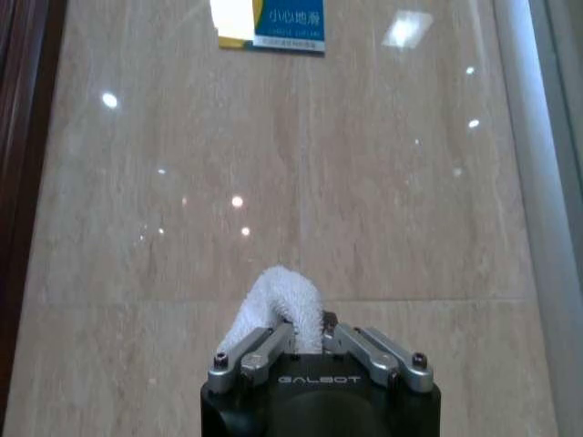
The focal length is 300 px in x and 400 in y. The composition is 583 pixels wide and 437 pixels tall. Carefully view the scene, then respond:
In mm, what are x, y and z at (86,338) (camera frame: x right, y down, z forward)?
(-210, 87, 294)

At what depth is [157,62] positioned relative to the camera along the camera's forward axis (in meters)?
0.359

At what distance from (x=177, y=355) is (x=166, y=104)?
21.6cm

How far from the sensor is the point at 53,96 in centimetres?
33.2

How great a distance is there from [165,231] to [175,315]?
0.227ft

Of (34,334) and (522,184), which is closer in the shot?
(34,334)

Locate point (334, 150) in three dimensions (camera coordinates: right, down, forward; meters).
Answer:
(0.048, -0.067, 0.363)

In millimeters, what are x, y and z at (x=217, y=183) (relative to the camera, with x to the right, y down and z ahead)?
(-90, -34, 339)

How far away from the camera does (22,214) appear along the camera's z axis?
29.5cm

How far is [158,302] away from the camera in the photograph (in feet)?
1.009

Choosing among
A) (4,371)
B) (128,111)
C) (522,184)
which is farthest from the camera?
(522,184)

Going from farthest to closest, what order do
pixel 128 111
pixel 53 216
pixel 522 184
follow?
pixel 522 184
pixel 128 111
pixel 53 216

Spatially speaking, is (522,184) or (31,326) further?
(522,184)

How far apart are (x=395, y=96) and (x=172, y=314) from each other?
33.7 cm

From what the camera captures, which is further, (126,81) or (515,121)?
(515,121)

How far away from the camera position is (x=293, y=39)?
0.386 meters

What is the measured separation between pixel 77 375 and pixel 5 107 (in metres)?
0.214

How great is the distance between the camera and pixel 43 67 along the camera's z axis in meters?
0.323

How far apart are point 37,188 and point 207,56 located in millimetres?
215

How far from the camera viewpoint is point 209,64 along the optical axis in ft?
1.201

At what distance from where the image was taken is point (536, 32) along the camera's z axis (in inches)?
15.52

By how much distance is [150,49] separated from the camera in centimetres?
36.1

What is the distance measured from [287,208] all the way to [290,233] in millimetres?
22
